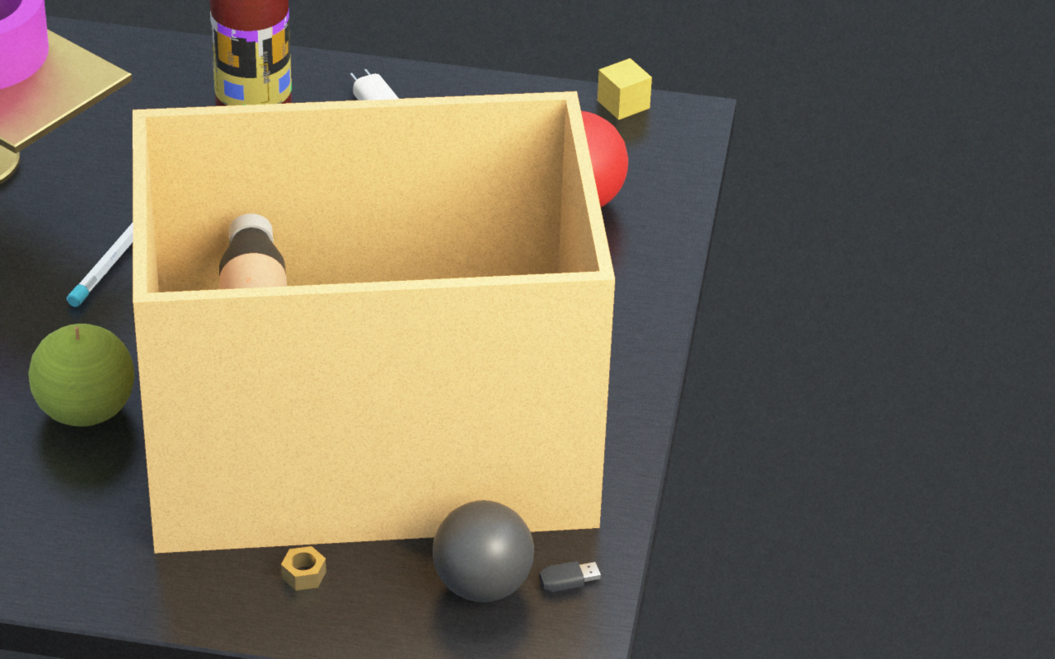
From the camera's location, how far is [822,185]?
3.53 m

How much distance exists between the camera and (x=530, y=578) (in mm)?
1869

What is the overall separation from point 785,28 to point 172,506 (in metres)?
2.09

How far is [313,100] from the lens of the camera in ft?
7.44

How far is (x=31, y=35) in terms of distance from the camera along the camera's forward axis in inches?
81.39

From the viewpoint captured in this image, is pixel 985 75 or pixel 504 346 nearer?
pixel 504 346

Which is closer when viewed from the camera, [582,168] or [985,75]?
[582,168]

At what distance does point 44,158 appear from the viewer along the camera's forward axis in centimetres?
219.9

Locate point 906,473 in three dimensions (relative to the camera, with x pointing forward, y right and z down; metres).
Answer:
(3.137, 0.423, 0.161)

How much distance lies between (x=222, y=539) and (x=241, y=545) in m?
0.01

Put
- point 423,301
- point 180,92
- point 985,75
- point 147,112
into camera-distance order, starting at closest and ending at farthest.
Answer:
point 423,301
point 147,112
point 180,92
point 985,75

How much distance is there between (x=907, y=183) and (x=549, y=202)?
1.64m

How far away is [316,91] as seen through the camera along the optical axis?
227.6 cm

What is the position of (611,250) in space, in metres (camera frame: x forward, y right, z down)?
(2.132, 0.064, -0.060)

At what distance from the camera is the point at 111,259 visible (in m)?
2.09

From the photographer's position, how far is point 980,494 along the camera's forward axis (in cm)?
311.4

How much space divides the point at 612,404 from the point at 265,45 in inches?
15.95
